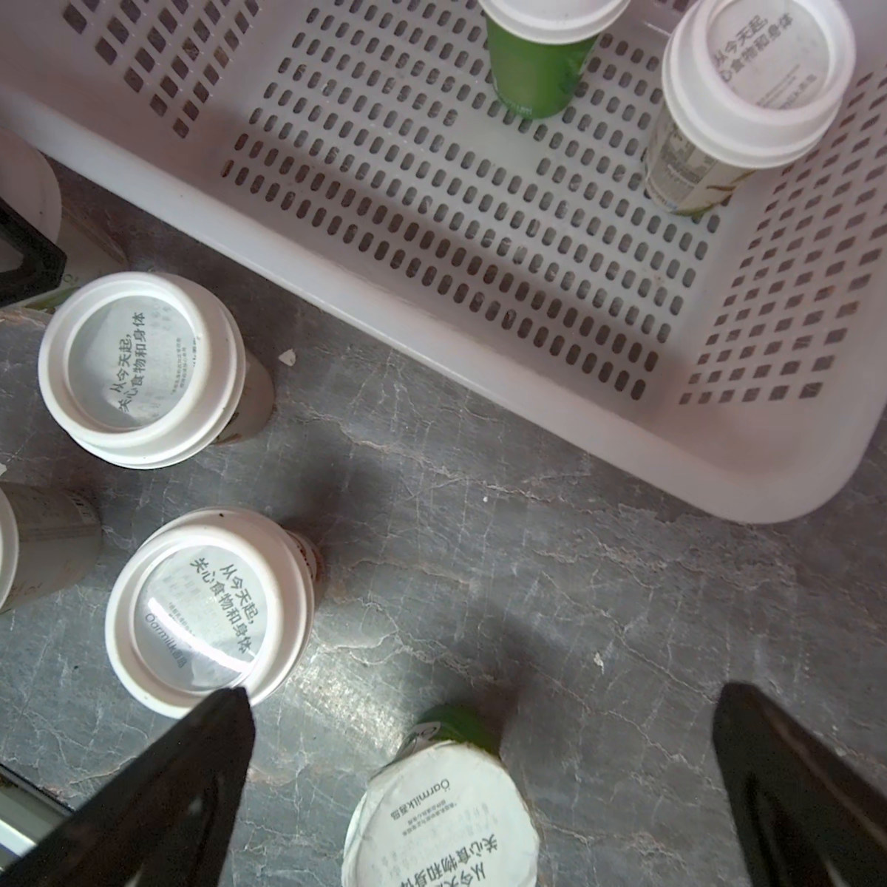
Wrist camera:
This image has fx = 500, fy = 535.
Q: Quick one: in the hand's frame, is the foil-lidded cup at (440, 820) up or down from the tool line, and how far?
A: Go 4.5 inches down.
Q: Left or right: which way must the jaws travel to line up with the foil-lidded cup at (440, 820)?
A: Left for the foil-lidded cup at (440, 820).
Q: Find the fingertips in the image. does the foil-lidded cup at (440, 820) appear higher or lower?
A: The foil-lidded cup at (440, 820) is lower in the image.
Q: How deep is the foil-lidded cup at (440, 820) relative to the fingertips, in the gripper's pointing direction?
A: Still 1.7 inches.
